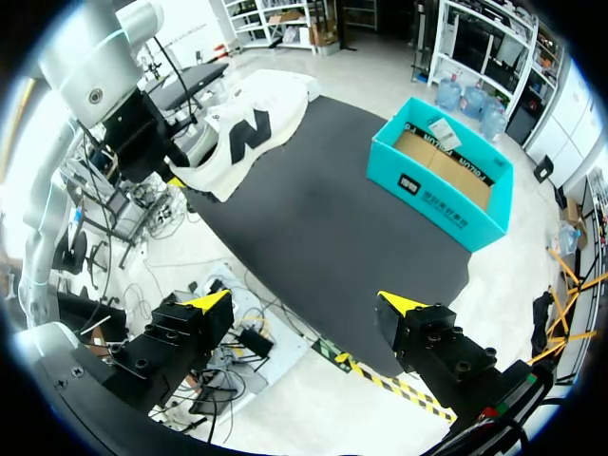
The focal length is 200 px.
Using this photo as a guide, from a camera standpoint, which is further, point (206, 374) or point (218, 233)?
point (206, 374)

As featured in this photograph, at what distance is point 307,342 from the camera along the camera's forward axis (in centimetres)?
106.8

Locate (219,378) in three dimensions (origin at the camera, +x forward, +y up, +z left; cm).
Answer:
(74.5, -80.4, 44.6)

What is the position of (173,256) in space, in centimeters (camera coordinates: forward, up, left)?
(144.4, -28.3, 113.6)

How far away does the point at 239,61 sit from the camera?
308.1cm

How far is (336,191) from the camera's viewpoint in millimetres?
562

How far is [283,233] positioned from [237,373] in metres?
0.798

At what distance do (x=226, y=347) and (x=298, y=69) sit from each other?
11.262 ft

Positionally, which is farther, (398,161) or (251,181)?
(251,181)

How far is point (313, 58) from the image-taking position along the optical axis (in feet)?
8.418

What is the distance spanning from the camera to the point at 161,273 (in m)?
1.403

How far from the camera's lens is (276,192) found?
59.1 cm

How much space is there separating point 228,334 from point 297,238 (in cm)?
91.8

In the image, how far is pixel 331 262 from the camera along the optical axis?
488mm

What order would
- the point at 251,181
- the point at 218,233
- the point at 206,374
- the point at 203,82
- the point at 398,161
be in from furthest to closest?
the point at 203,82, the point at 206,374, the point at 251,181, the point at 218,233, the point at 398,161

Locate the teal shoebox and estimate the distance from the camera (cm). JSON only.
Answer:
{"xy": [447, 185], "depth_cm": 35.1}

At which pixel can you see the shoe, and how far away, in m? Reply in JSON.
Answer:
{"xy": [253, 132], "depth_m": 0.297}

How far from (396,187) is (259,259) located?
41.3cm

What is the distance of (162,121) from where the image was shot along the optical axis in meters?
0.183
